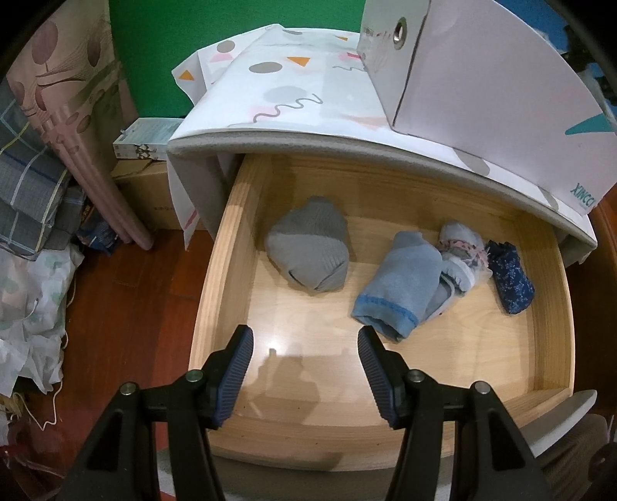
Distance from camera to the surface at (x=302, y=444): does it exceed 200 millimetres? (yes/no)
No.
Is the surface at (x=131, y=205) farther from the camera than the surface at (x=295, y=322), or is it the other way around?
The surface at (x=131, y=205).
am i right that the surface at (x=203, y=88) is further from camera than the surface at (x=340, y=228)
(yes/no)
Yes.
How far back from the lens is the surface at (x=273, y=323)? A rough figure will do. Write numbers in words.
Two hundred ten millimetres.
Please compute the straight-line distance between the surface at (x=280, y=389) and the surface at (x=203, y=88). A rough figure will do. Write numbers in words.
Four hundred twenty-one millimetres.
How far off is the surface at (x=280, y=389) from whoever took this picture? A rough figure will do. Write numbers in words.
One hundred eighty-seven millimetres.
